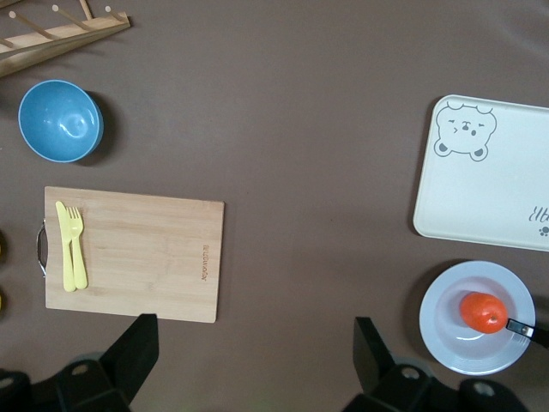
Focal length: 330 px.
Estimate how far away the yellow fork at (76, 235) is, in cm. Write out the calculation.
Actual span ~ 15.4 cm
Edges: (74, 207), (82, 288)
Apparent span = sqrt((82 - 74)**2 + (288 - 207)**2) = 81 px
Depth = focal length * actual span / apparent span = 330 * 15.4 / 81 = 62.7 cm
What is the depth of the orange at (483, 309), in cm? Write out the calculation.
Actual span ~ 7.3 cm
Edges: (479, 332), (487, 294)
Apparent span = sqrt((487 - 479)**2 + (332 - 294)**2) = 39 px
Depth = focal length * actual span / apparent span = 330 * 7.3 / 39 = 61.8 cm
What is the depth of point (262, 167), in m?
0.618
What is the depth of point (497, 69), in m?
0.603
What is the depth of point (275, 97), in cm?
60.1
